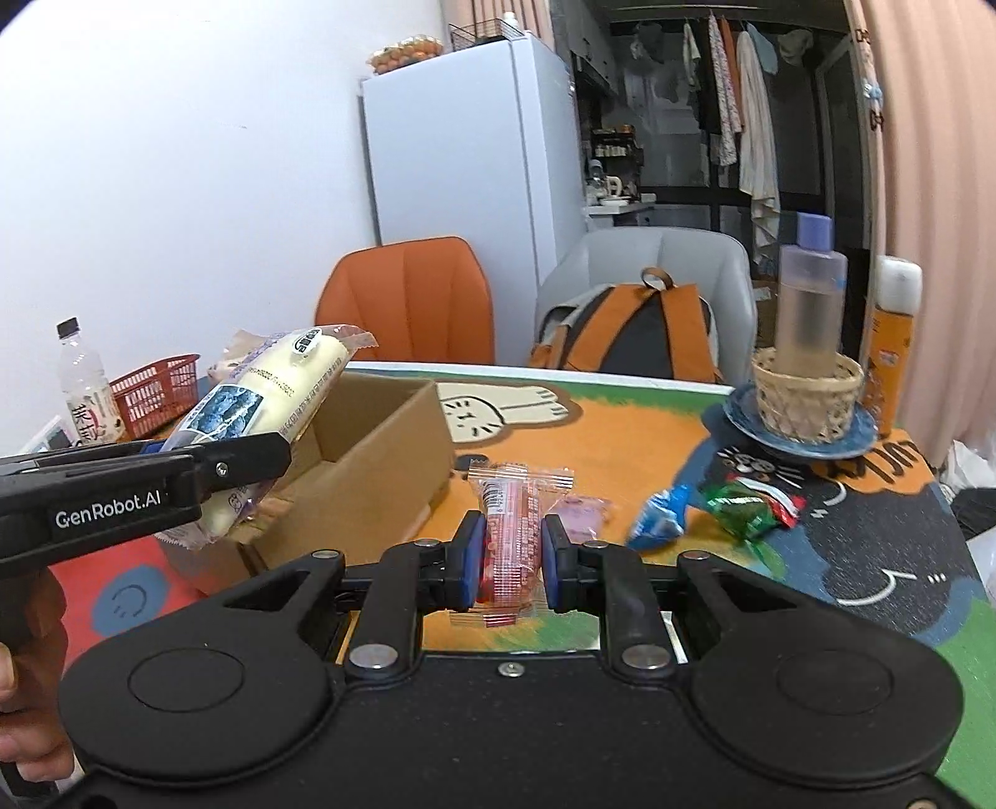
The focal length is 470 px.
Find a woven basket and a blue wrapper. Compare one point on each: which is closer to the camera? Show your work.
Woven basket: pixel (810, 411), depth ~ 34.5 cm
Blue wrapper: pixel (658, 523), depth ~ 29.1 cm
Compare the depths: 29.1 < 34.5
Closer: blue wrapper
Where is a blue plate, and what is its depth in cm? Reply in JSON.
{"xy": [741, 402], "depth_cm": 43.2}
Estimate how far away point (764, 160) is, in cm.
192.9
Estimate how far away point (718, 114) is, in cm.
191.7
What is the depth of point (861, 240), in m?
1.877
